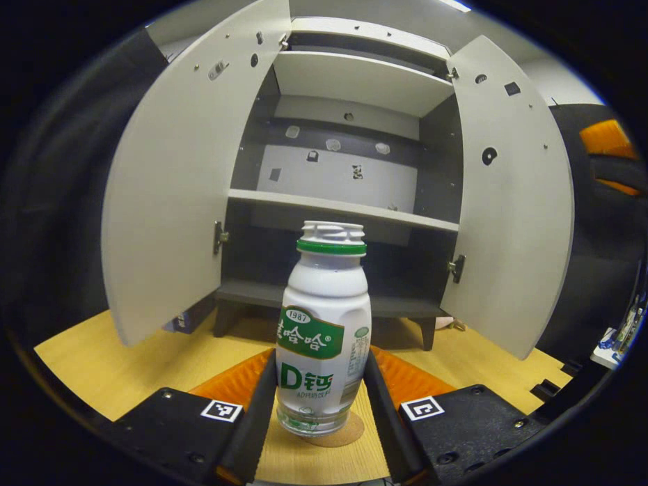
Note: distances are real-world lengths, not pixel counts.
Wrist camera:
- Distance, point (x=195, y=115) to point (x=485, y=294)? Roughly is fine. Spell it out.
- fifty-three centimetres
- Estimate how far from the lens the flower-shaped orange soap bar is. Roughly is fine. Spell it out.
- flower-shaped orange soap bar not found
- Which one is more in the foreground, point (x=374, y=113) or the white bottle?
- the white bottle
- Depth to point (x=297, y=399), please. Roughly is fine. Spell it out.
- ten centimetres
